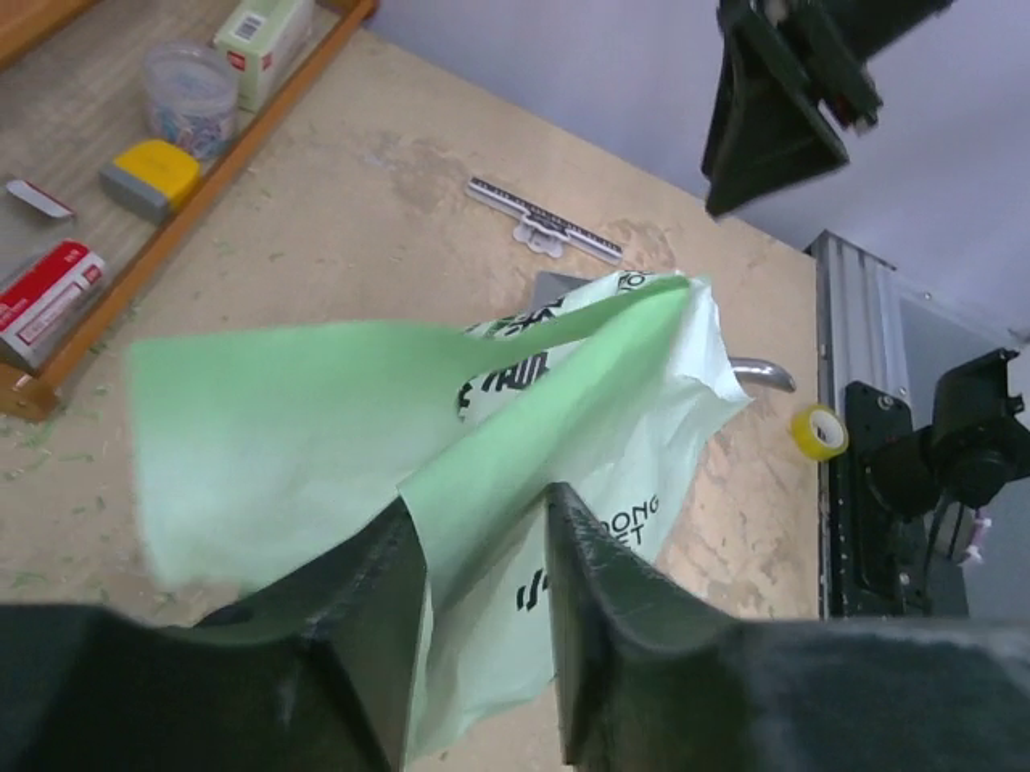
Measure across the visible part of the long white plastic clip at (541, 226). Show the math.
Physical size ≈ 3.5 cm
Edges: (531, 249), (548, 213)
Apparent size = sqrt((548 - 531)^2 + (249 - 213)^2) = 40 px
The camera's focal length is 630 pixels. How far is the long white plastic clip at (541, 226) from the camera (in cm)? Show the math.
Distance from the camera = focal length * physical size / apparent size = 630 * 3.5 / 40 = 55.1 cm
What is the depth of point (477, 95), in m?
0.605
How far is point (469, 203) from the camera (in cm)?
53.5
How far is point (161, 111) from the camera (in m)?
0.423
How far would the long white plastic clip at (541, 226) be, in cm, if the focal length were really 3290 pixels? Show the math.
Distance from the camera = focal length * physical size / apparent size = 3290 * 3.5 / 40 = 287.9 cm
